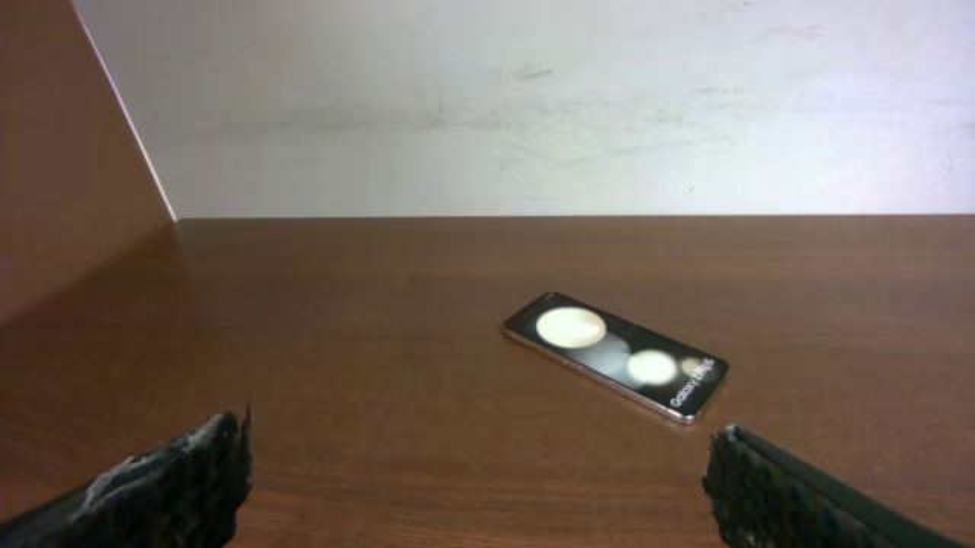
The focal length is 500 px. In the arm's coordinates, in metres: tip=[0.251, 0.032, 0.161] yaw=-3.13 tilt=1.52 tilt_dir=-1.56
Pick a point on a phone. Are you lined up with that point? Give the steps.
Phone: at (664, 373)
Going straight down, the gripper lands: below the image
Gap right in the image ≈ 0.114 m
Gap up in the image ≈ 0.210 m
Image right, in the arm's axes = (cos(yaw), sin(yaw)) = (cos(-3.13), sin(-3.13)) = (-1.000, -0.012)
Image up, in the arm's axes = (-sin(yaw), cos(yaw)) = (0.012, -1.000)
Move = gap right × image right + gap up × image up = 0.114 × (-1.000, -0.012) + 0.210 × (0.012, -1.000) = (-0.111, -0.211) m
Goal = tip + move = (0.251, 0.032) + (-0.111, -0.211) = (0.140, -0.179) m
Length of the move = √((-0.111)² + (-0.211)²) = 0.238 m
Lined up (within 0.02 m)? 0.238 ≥ 0.02, so no
